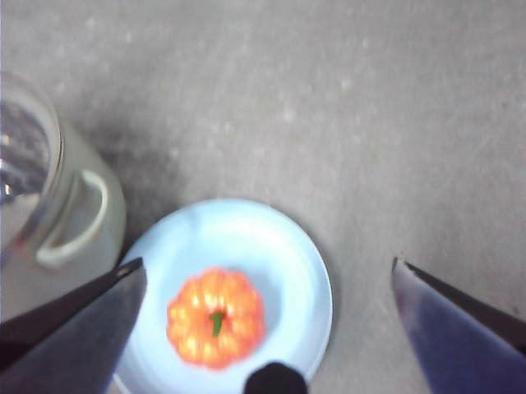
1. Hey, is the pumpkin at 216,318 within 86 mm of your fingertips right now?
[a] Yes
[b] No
b
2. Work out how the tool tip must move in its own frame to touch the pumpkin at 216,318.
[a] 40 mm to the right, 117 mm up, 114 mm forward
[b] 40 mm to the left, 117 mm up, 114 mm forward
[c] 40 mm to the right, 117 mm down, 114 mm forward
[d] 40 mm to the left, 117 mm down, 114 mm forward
d
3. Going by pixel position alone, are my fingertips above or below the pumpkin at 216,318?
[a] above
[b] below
a
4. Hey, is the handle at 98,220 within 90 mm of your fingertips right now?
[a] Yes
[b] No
b
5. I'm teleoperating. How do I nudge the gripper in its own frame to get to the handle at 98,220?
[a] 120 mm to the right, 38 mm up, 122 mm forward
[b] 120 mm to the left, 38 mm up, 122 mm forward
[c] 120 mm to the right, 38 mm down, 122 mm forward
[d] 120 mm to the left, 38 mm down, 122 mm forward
d
